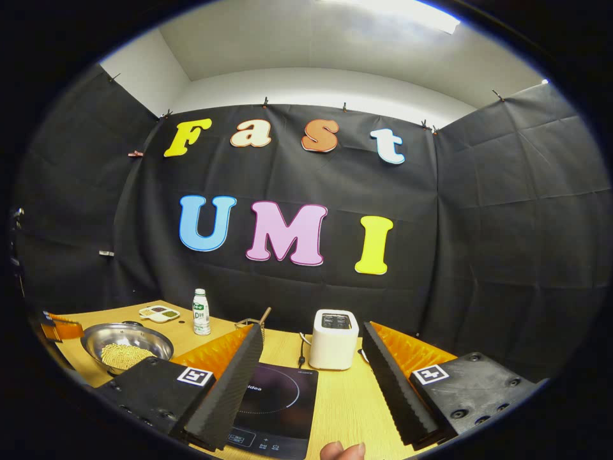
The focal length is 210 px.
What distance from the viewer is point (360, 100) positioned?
123.3 cm

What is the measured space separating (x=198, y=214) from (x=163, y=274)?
1.414 ft

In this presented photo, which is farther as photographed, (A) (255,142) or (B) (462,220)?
(A) (255,142)

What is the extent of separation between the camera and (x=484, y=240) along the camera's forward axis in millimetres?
677

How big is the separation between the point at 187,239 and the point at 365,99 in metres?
1.63

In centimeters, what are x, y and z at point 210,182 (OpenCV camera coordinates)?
(-52.2, -29.4, 100.6)

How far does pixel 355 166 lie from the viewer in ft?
3.43

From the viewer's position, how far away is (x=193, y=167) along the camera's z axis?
1014 mm

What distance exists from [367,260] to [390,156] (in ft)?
2.27

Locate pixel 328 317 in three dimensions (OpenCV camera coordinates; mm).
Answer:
(68, 314, 599)

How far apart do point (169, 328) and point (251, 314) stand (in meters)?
0.44

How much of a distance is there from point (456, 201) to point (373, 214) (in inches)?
19.25

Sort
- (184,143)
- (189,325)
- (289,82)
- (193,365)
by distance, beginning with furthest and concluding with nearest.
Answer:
(289,82) > (184,143) > (189,325) > (193,365)

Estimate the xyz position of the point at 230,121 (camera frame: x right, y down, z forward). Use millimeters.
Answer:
(-495, -789, 1085)

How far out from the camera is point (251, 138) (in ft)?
3.51

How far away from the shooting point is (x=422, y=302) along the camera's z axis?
910 millimetres

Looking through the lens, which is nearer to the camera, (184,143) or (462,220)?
(462,220)

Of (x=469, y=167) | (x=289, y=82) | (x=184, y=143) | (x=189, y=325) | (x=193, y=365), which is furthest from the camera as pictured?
(x=289, y=82)

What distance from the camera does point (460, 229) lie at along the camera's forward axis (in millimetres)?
832

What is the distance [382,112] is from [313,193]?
0.95m

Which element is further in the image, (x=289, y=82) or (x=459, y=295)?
(x=289, y=82)

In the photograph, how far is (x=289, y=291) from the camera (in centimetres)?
94.2

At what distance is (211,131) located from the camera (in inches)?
41.99
